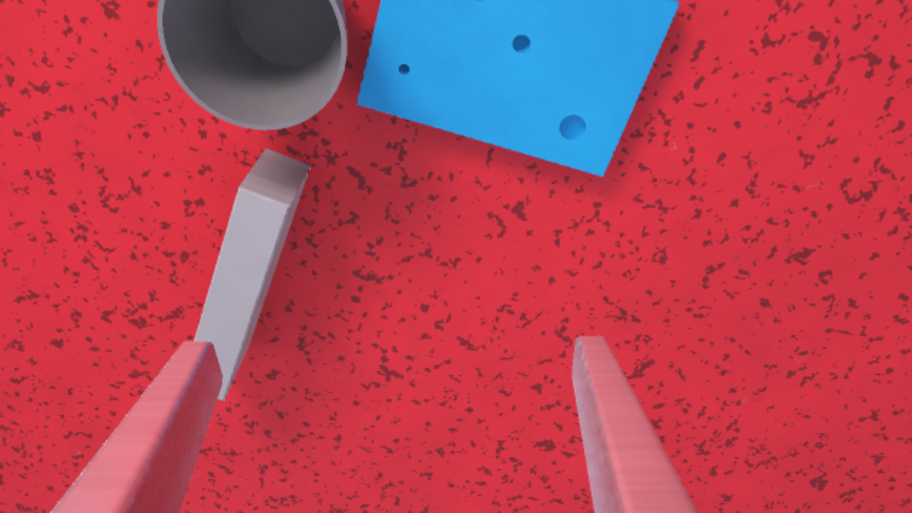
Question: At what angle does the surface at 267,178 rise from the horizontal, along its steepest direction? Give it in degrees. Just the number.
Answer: 90

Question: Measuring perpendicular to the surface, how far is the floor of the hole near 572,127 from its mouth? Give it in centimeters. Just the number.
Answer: 0.4

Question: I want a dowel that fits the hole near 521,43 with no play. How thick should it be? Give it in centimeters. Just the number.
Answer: 0.8

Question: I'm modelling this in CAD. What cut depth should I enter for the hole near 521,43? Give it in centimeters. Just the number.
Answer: 0.5

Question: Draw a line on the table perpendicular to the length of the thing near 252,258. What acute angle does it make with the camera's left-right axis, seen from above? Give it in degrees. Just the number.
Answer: 21

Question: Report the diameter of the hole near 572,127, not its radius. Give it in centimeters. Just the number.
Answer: 1.2

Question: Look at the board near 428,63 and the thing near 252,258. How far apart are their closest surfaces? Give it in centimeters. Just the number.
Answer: 4.3

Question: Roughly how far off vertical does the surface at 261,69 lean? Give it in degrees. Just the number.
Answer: 11

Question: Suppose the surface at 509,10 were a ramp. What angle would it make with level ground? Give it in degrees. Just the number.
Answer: 0

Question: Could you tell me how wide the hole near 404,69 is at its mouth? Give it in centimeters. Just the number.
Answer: 0.5

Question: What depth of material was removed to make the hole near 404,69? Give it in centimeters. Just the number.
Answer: 0.4

